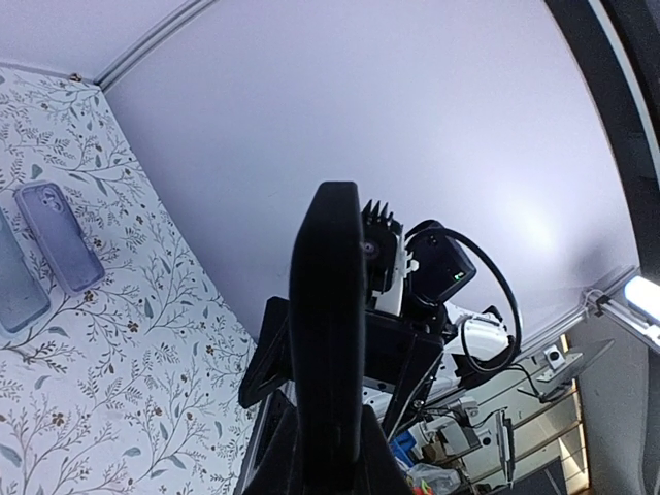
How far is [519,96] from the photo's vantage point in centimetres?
61.1

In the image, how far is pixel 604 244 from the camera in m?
0.679

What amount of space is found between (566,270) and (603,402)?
4.294 metres

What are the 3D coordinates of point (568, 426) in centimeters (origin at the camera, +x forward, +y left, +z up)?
(398.8, -370.5, -281.7)

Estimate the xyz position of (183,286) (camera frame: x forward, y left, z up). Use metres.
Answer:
(0.565, 0.246, -0.075)

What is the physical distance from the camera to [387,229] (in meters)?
0.200

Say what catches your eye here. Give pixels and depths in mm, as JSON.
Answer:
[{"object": "phone", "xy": [64, 242], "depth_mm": 349}]

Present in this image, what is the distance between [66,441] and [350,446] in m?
0.335

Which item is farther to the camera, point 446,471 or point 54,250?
point 446,471

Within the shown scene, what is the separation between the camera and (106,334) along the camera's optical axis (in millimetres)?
356

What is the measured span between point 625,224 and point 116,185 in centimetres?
111.9

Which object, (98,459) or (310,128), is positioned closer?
(98,459)

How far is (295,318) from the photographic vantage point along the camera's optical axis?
0.054m

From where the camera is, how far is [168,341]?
1.504 feet

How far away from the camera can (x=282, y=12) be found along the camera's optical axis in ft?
1.921

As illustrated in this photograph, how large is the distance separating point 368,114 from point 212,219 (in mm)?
367

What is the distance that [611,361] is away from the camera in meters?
2.856

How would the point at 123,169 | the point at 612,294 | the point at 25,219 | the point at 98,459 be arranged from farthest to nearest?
the point at 612,294
the point at 123,169
the point at 25,219
the point at 98,459
